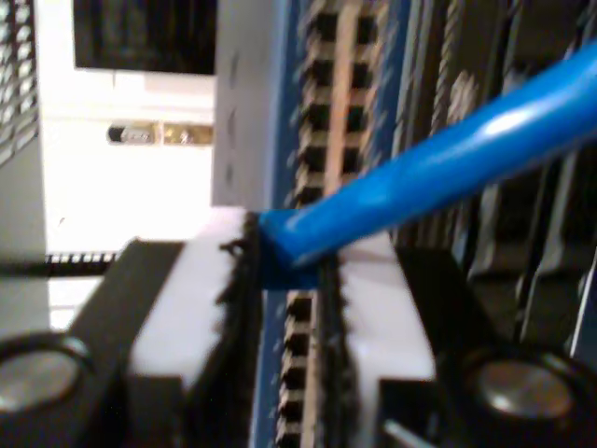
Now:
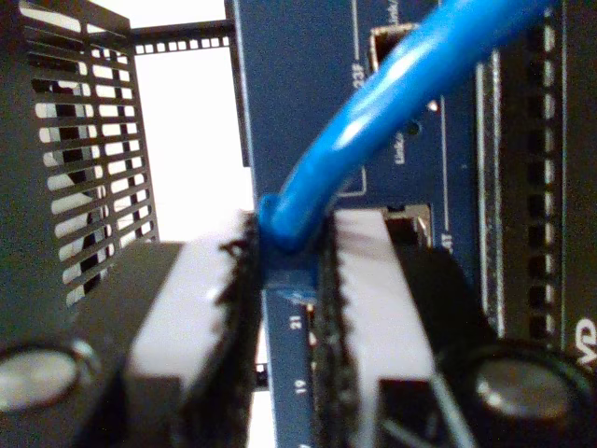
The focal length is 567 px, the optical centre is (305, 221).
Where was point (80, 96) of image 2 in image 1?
out of view
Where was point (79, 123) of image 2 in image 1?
out of view
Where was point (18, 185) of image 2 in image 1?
out of view
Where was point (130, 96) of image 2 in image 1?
out of view
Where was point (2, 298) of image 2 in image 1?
out of view
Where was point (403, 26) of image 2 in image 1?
out of view
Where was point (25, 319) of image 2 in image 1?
out of view
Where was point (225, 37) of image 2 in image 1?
out of view
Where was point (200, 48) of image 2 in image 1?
out of view
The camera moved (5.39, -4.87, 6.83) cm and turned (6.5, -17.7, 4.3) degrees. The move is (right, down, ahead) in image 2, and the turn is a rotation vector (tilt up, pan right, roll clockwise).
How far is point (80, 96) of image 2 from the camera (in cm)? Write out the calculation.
Same point in image 1: out of view, so can't triangulate
Depth by eye ≈ 37.5 cm
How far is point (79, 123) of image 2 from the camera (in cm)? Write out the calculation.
Same point in image 1: out of view, so can't triangulate
Depth by eye ≈ 37.0 cm
